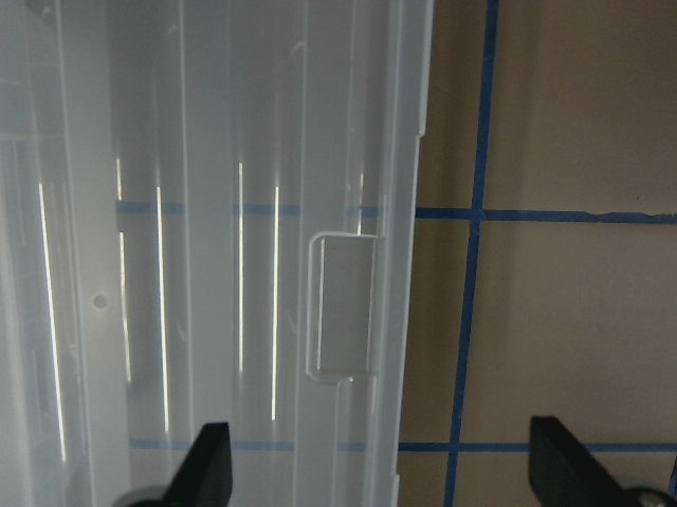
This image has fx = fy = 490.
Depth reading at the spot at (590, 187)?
451 millimetres
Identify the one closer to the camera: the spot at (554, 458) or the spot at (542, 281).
the spot at (554, 458)
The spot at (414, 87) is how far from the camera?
245 millimetres
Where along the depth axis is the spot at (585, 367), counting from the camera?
490 millimetres
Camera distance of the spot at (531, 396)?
495 millimetres
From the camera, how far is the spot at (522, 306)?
474 millimetres
